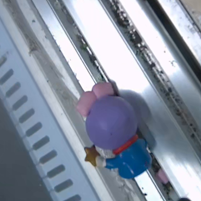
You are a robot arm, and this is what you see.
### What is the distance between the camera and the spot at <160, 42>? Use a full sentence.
From where the picture was taken, the spot at <160, 42> is about 13.5 cm away.

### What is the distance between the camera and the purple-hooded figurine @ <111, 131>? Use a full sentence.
From where the picture was taken, the purple-hooded figurine @ <111, 131> is about 13.3 cm away.

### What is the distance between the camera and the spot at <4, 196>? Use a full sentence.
From where the picture was taken, the spot at <4, 196> is about 20.8 cm away.

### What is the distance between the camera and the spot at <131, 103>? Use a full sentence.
From where the picture was taken, the spot at <131, 103> is about 15.0 cm away.

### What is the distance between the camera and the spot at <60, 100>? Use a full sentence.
From where the picture was taken, the spot at <60, 100> is about 16.6 cm away.

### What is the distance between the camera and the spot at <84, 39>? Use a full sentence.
From where the picture was taken, the spot at <84, 39> is about 15.4 cm away.

